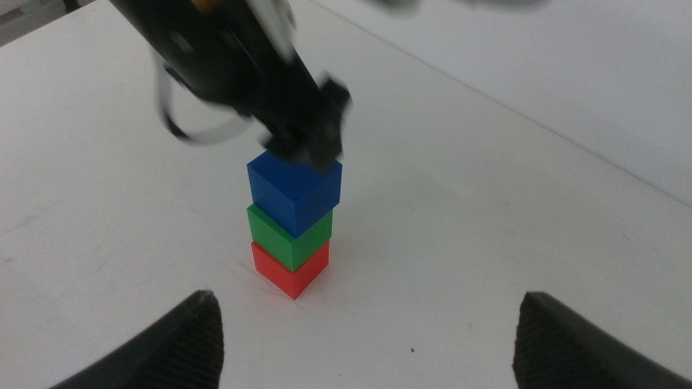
[INFO] Euclidean distance to the green cube @ <289, 249> from fingertips (cm): 27.4
[INFO] measured fingertip distance to the blue cube @ <296, 192> (cm): 23.0
